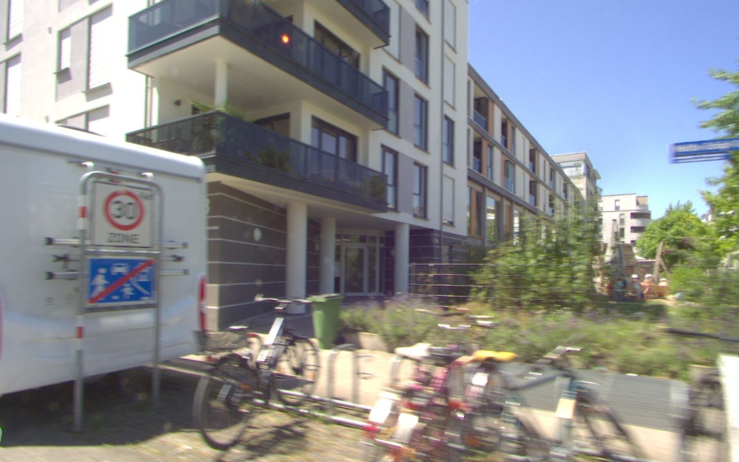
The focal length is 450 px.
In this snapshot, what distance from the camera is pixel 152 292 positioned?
15.3 ft

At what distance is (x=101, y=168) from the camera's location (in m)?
4.71

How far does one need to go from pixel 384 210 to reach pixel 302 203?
10.2ft

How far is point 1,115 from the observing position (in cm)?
420

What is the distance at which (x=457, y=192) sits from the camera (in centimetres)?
2237

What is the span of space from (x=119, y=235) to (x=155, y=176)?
107 centimetres

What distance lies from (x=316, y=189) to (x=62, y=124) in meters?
7.57

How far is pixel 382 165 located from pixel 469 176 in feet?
28.9

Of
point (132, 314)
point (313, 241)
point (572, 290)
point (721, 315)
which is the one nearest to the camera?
point (132, 314)

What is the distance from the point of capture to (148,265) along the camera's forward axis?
4.63 meters

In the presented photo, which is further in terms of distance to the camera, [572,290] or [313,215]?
[313,215]

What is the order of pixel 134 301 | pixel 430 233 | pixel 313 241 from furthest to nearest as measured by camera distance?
pixel 430 233 > pixel 313 241 > pixel 134 301

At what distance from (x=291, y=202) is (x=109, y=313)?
873cm

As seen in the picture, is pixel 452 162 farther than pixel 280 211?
Yes

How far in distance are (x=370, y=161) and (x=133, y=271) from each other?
38.8 ft

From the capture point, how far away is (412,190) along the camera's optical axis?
1832cm

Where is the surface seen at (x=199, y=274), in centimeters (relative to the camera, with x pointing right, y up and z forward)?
(-211, -53, 566)

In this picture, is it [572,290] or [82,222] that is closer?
[82,222]

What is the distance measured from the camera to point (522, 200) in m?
35.8

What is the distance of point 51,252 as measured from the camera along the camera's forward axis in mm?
4390

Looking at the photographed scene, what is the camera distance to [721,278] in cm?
669

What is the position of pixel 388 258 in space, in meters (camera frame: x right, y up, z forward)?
(0.93, -1.26, 21.12)

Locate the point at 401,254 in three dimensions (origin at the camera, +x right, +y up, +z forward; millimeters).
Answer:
(1309, -913, 17784)
